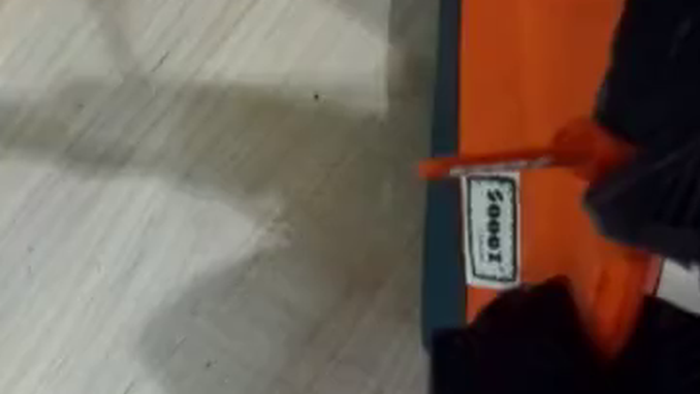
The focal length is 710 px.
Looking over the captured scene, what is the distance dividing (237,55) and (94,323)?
99 millimetres

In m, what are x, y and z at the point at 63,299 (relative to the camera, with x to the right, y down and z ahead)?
(-0.091, 0.033, 0.232)

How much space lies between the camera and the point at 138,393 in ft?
0.770

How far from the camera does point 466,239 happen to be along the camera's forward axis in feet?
0.722

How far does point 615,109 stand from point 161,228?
15.8 centimetres

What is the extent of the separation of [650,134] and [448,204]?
0.362 feet

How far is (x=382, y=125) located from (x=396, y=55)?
25 millimetres

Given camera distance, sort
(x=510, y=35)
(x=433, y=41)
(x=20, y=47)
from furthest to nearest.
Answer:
(x=433, y=41), (x=20, y=47), (x=510, y=35)

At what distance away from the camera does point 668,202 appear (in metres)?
0.109

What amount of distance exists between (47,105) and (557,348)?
0.603ft

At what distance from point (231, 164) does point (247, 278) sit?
1.52 inches

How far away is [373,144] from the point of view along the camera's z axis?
0.249 meters

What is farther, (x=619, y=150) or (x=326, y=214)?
(x=326, y=214)

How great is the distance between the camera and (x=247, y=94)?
0.243m

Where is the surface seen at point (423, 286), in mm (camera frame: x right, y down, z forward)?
(26, 31, 244)

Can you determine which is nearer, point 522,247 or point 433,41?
point 522,247

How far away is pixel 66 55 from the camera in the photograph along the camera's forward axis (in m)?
0.235

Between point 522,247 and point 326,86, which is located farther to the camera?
point 326,86

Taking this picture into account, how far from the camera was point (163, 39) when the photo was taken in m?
0.239

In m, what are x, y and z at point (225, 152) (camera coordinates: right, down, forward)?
(-0.041, -0.015, 0.241)

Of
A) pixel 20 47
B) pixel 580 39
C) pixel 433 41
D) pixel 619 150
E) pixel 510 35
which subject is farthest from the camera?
pixel 433 41

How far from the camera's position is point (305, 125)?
0.806 ft

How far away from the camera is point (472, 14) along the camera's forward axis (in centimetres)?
21.4
